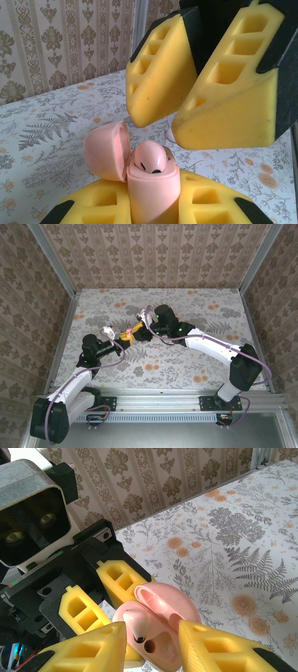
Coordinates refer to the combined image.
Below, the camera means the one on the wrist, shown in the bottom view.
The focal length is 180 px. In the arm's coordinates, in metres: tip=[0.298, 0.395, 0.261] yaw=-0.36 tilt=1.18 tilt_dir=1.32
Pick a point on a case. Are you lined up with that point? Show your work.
Case: at (156, 635)
Going straight down, the gripper lands at: (158, 637)
Gap right in the picture ≈ -0.002 m
Gap up in the picture ≈ 0.002 m
Picture right, in the arm's axes = (cos(yaw), sin(yaw)) = (cos(-0.36), sin(-0.36)) = (0.936, -0.352)
Picture up, in the arm's axes = (-sin(yaw), cos(yaw)) = (0.352, 0.936)
Move = gap right × picture right + gap up × picture up = -0.002 × (0.936, -0.352) + 0.002 × (0.352, 0.936) = (-0.001, 0.003) m
Goal = tip + move = (0.298, 0.395) + (-0.001, 0.003) = (0.297, 0.398) m
Distance to move = √((-0.001)² + 0.003²) = 0.003 m
Lined up (within 0.02 m)? 0.003 < 0.02, so yes
